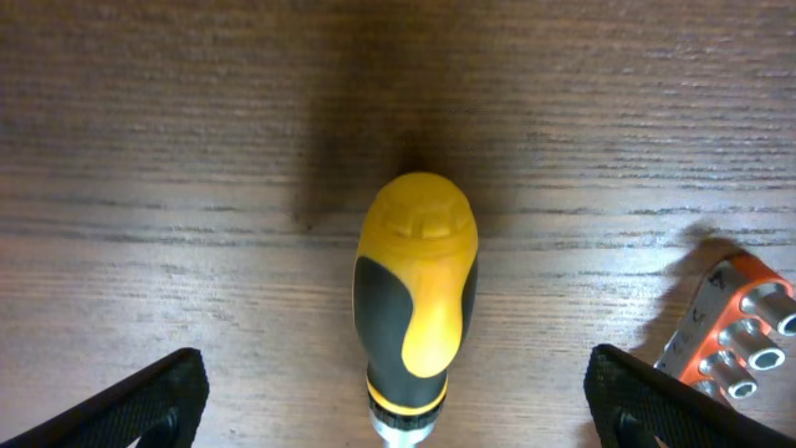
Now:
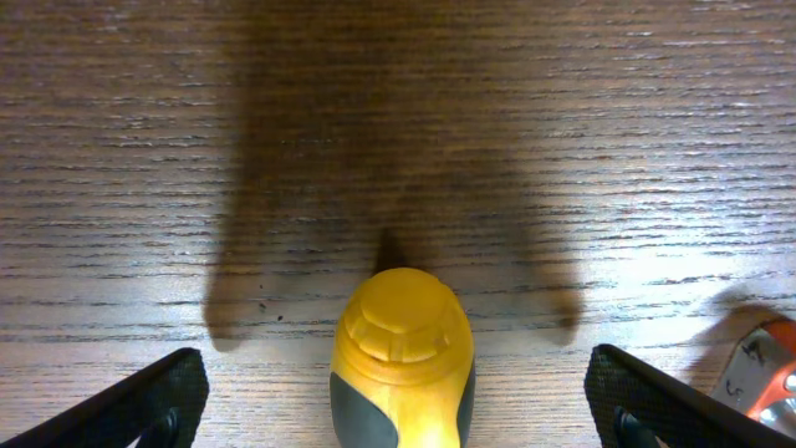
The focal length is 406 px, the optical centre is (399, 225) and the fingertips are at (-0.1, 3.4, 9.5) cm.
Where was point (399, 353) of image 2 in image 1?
[419, 229]
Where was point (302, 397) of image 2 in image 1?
[321, 308]
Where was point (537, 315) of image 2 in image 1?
[533, 237]
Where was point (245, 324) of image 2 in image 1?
[278, 232]
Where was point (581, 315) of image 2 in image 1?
[571, 240]
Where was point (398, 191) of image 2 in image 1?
[423, 112]
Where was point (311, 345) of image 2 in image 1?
[334, 256]
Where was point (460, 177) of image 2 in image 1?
[475, 103]
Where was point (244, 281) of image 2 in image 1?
[281, 191]
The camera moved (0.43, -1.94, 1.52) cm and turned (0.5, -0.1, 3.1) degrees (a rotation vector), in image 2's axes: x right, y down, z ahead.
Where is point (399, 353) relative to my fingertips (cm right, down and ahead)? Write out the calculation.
Match in image 1: (419, 229)
Lens distortion: small
Corrected for the turn = (419, 229) rotated by (-0.5, 0.1, -3.1) degrees = (420, 231)
Shift in y = 231 - 353 = -122 px
Pixels from centre = 231 - 225 = 6 px
Depth = (focal length * move down - pixels from centre * move ahead) / shift = (406 * (-1.94) - 6 * 1.52) / (-122) = (-787.64 - 9.12) / (-122) = -796.76 / (-122) = 6.5 cm
Right of the camera = (x - centre x) * depth / focal length = (399 - 399) * 6.5 / 406 = 0.0 cm
Down from the camera = (y - centre y) * depth / focal length = (353 - 225) * 6.5 / 406 = 2.0 cm
From the fingertips = (right, down, depth) - fingertips = (0.0, 2.0, 6.5) - (-0.1, 3.4, 9.5) = (0.1, -1.4, -3.0) cm
Would closing now pinch that exact spot? no
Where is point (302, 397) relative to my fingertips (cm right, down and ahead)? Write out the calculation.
Match in image 1: (321, 308)
Lens distortion: small
Corrected for the turn = (321, 308) rotated by (-0.5, 0.1, -3.1) degrees = (326, 316)
Shift in y = 316 - 397 = -81 px
Pixels from centre = 316 - 225 = 91 px
Depth = (focal length * move down - pixels from centre * move ahead) / shift = (406 * (-1.94) - 91 * 1.52) / (-81) = (-787.64 - 138.32) / (-81) = -925.96 / (-81) = 11.4 cm
Right of the camera = (x - centre x) * depth / focal length = (302 - 399) * 11.4 / 406 = -2.7 cm
Down from the camera = (y - centre y) * depth / focal length = (397 - 225) * 11.4 / 406 = 4.8 cm
From the fingertips = (right, down, depth) - fingertips = (-2.7, 4.8, 11.4) - (-0.1, 3.4, 9.5) = (-2.6, 1.4, 1.9) cm
Would closing now pinch that exact spot? no
